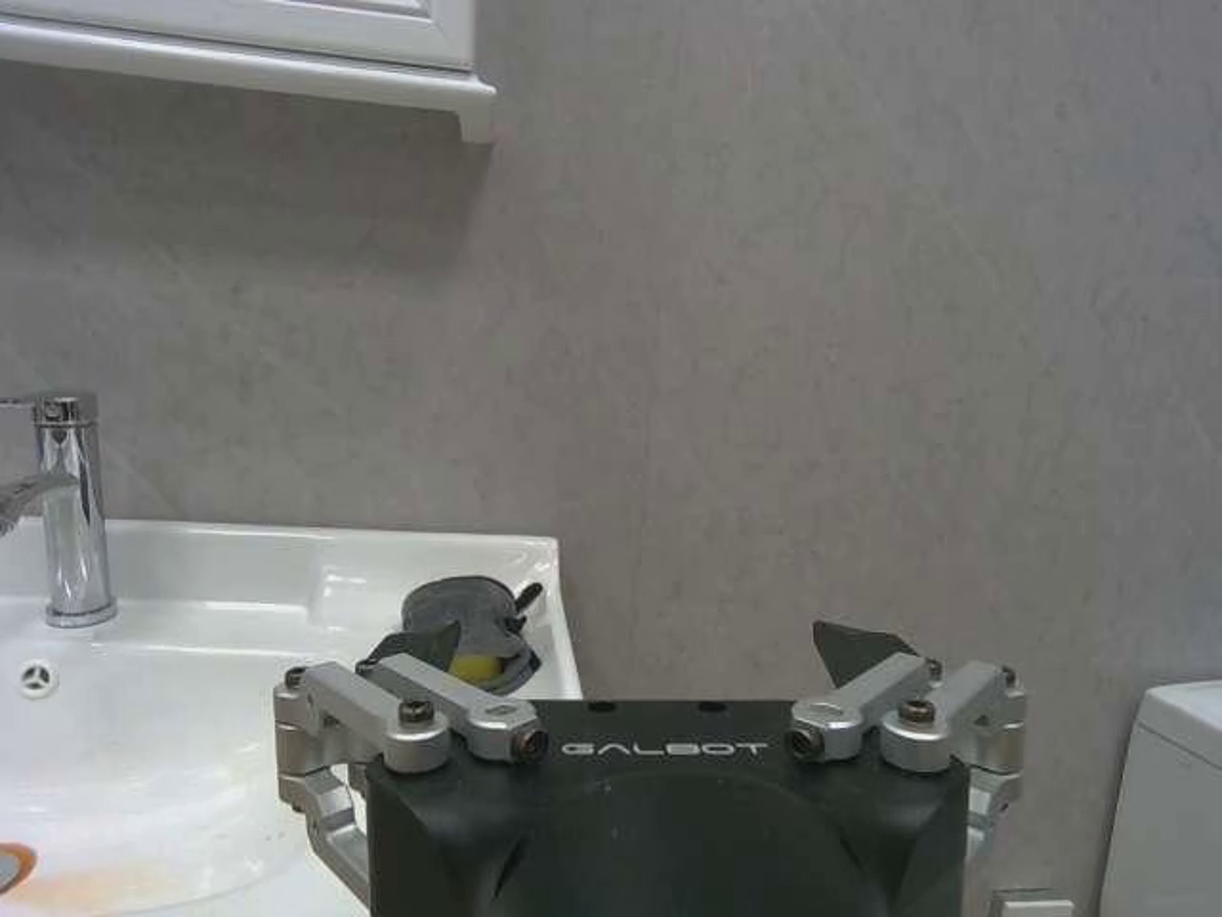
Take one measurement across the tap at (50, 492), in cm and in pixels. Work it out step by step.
Actual size ≈ 19.2 cm
Edge pixels: (42, 394), (63, 627)
Apparent size = √((63 - 42)² + (627 - 394)²) = 234 px
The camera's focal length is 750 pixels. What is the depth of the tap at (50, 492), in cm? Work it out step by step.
Distance = focal length · actual size / apparent size = 750 · 19.2 / 234 = 61.5 cm
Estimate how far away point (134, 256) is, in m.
0.65
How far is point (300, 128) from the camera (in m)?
0.66
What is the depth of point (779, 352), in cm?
74.8
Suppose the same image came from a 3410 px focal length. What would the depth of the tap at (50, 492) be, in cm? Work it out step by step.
Distance = focal length · actual size / apparent size = 3410 · 19.2 / 234 = 279.8 cm
